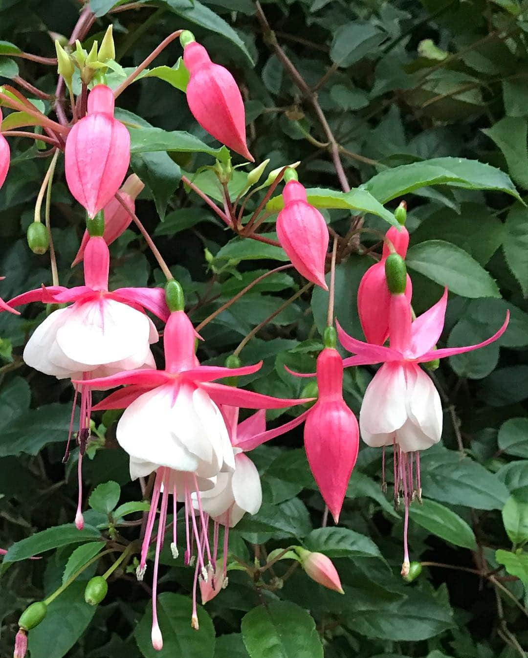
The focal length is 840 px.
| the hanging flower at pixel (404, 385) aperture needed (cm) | 4 |
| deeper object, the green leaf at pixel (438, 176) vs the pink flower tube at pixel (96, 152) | green leaf |
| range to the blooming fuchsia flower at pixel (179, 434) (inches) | 7 |
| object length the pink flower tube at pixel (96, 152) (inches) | 1 |
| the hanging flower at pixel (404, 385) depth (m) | 0.21 |
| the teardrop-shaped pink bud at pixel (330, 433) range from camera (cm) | 20 |
